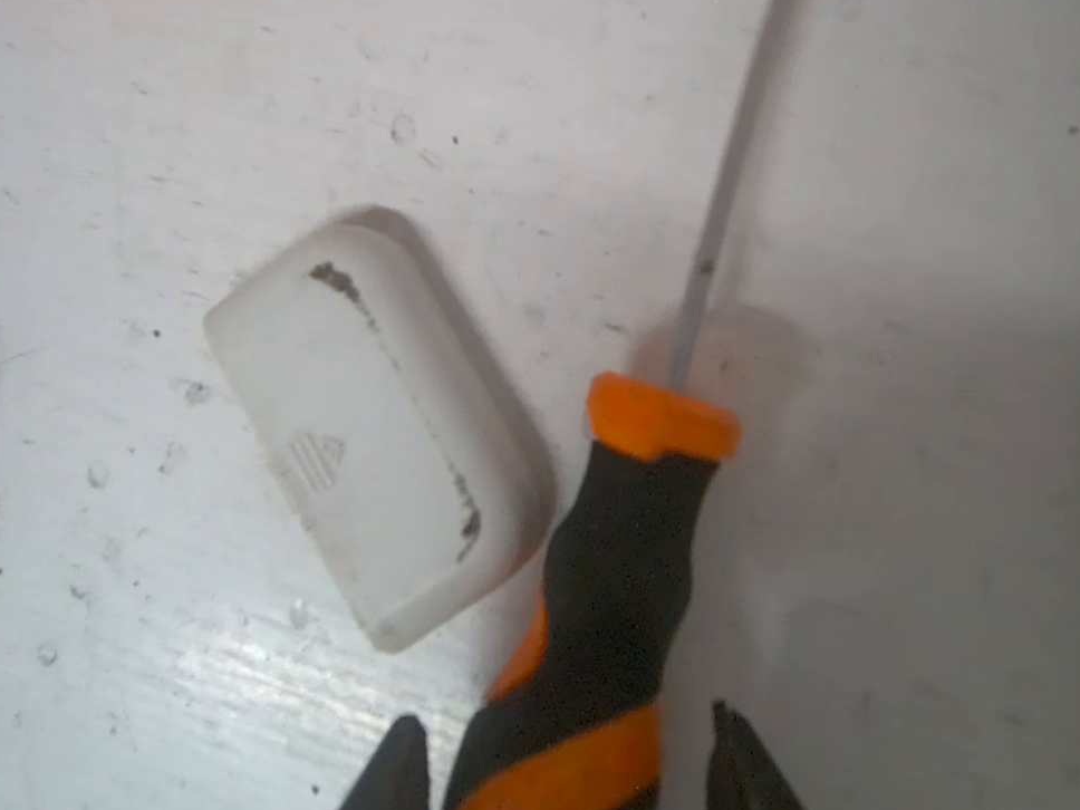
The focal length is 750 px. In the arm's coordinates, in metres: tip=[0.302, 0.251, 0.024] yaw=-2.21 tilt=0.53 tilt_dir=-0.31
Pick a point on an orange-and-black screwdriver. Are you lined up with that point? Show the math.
Orange-and-black screwdriver: at (582, 684)
Where the gripper would land: (563, 753)
Offset right in the picture ≈ 0.003 m
Offset up in the picture ≈ 0.011 m
Picture right, in the arm's axes = (cos(yaw), sin(yaw)) = (cos(-2.21), sin(-2.21)) = (-0.597, -0.803)
Picture up, in the arm's axes = (-sin(yaw), cos(yaw)) = (0.803, -0.597)
Move = offset right · picture right + offset up · picture up = 0.003 · (-0.597, -0.803) + 0.011 · (0.803, -0.597) = (0.007, -0.009) m
New position = tip + move = (0.302, 0.251) + (0.007, -0.009) = (0.309, 0.242) m
Distance to move = √(0.007² + (-0.009)²) = 0.011 m
Lined up (within 0.02 m)? 0.011 < 0.02, so yes
